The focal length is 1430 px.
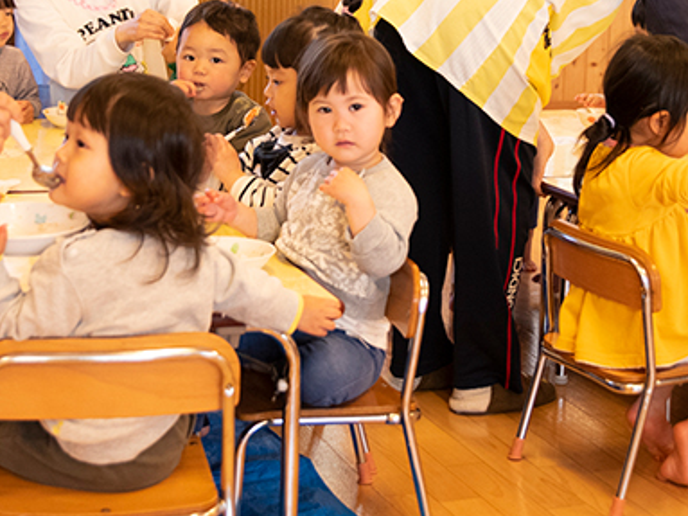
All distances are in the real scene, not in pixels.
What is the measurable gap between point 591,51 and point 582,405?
16.7 feet

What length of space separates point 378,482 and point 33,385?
1163 millimetres

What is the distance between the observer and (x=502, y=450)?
3.01 meters

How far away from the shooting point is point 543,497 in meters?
2.77

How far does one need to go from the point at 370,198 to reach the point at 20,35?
5.83 ft

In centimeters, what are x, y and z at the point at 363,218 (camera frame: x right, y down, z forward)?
(3, -6, 229)

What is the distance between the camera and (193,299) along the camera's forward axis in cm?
193

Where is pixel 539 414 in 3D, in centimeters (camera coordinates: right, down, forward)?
(45, 36, 326)

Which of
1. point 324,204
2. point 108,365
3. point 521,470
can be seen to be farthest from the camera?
point 521,470

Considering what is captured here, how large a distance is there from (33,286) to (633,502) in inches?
54.1

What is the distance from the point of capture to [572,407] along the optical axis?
3320mm

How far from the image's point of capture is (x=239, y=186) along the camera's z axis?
2678mm

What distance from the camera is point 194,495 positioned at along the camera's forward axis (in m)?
1.99

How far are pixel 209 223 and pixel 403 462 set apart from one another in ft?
2.97

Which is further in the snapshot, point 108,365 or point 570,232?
point 570,232

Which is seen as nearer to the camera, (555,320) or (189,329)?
(189,329)

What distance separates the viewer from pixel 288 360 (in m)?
2.05

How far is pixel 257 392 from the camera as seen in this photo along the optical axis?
7.75 ft

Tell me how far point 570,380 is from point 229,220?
1.49 m

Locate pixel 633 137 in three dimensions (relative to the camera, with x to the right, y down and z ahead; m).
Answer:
(0.55, -0.23, 2.70)

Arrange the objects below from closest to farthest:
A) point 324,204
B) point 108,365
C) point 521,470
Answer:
point 108,365 < point 324,204 < point 521,470

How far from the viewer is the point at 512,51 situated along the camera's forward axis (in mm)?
2969

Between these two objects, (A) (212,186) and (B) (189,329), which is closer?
(B) (189,329)
